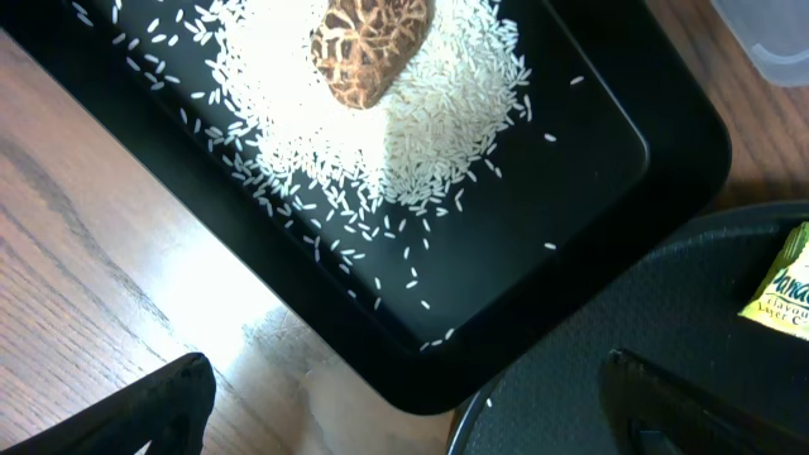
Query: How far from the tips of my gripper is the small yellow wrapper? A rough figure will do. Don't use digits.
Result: twenty-three centimetres
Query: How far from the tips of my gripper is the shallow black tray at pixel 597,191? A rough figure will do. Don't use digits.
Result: sixteen centimetres
